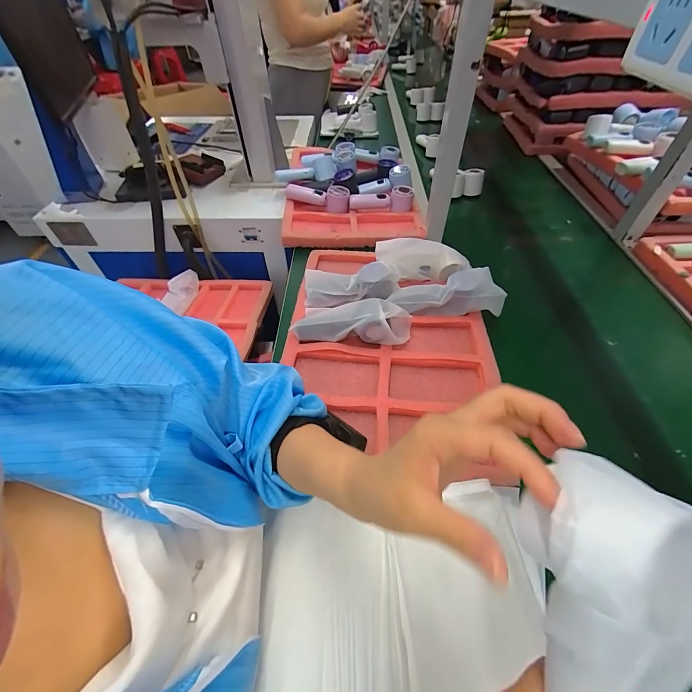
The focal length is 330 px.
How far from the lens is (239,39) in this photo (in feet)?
2.47

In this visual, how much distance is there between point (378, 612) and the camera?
13.29 inches

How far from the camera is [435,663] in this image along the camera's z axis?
0.30 m

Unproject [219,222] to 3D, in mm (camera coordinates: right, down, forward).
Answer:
(-321, -312, 832)

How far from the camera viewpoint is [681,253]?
640mm

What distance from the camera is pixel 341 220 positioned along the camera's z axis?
2.616 ft

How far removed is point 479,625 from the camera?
31.7 cm

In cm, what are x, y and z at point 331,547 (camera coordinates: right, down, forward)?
(-1.6, 23.0, 37.4)

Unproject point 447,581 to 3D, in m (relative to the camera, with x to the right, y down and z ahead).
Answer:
(0.106, 0.246, 0.343)

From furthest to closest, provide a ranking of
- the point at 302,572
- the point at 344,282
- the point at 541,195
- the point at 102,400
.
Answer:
the point at 541,195 > the point at 344,282 > the point at 302,572 > the point at 102,400

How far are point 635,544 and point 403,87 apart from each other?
2131 millimetres

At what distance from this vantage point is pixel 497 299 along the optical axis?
1.805ft

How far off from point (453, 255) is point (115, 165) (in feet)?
3.23

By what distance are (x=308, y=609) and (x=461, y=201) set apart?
0.94 m

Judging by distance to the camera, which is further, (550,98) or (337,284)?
(550,98)

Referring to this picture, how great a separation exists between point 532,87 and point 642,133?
1.199ft

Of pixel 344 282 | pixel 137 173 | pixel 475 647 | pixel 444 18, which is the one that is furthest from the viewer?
pixel 444 18

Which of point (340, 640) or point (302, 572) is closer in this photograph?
point (340, 640)

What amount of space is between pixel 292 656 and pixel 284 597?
0.05m

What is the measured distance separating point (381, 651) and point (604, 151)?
1.07 meters

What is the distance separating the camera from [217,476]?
0.902 ft

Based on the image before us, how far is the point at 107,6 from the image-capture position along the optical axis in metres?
0.56

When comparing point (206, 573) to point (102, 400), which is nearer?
point (102, 400)
